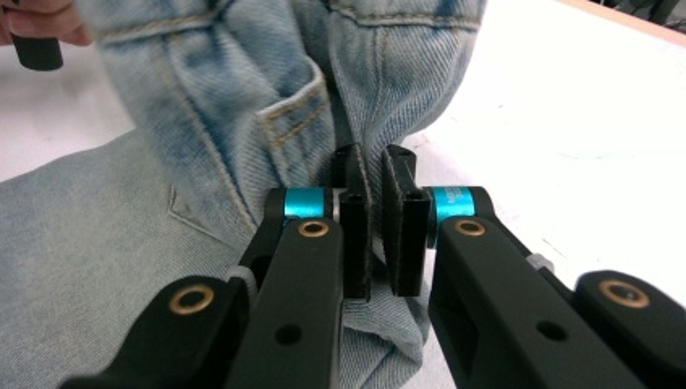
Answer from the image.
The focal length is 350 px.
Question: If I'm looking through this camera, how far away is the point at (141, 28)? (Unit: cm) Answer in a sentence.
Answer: From the viewpoint of this photo, the point at (141, 28) is 9.7 cm away.

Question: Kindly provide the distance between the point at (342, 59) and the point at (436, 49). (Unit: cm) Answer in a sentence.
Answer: The point at (342, 59) and the point at (436, 49) sit about 3.2 cm from each other.

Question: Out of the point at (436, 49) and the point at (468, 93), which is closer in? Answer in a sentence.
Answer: Looking at the point at (436, 49) and the point at (468, 93), what sits nearer the lens is the point at (436, 49).

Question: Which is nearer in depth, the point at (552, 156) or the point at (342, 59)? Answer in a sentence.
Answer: Of the point at (552, 156) and the point at (342, 59), the one in front from the camera's view is the point at (342, 59).

